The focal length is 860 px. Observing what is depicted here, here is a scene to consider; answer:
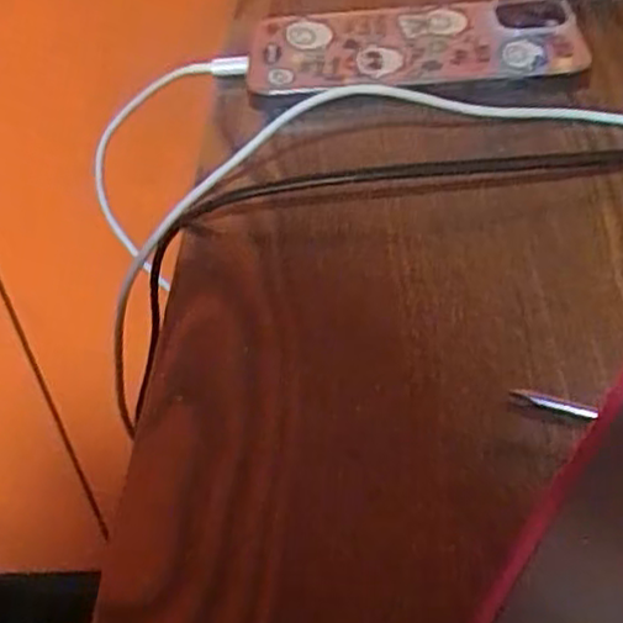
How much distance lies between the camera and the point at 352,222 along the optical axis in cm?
30.9

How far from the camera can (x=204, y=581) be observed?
21.1 cm

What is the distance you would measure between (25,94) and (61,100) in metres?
0.028

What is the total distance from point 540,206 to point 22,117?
52.7 cm

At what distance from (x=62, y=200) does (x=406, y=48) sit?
0.486 m

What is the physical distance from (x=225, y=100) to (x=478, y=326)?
20.0 cm

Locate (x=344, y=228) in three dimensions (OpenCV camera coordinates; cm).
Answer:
(1.2, -3.0, 31.0)

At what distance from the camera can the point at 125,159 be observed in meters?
0.496

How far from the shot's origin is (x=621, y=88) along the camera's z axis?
343mm

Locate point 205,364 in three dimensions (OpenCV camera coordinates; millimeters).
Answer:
(-33, 17, 266)

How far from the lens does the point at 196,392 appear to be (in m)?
0.259

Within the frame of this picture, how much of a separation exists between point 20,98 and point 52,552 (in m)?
0.529

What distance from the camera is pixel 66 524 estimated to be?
0.971 m

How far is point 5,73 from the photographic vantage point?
0.661 metres

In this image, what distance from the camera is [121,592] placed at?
0.681ft

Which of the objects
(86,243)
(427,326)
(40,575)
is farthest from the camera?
(40,575)

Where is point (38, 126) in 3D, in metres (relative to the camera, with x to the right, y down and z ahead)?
(-0.223, -0.151, 0.702)

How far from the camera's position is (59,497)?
97.3cm

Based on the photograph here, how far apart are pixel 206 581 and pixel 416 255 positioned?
0.134 m

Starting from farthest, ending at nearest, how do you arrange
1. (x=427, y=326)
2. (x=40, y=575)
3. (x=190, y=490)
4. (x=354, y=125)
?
(x=40, y=575)
(x=354, y=125)
(x=427, y=326)
(x=190, y=490)

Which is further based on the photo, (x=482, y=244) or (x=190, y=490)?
(x=482, y=244)

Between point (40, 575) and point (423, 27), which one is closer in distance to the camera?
point (423, 27)

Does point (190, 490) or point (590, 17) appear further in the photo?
point (590, 17)
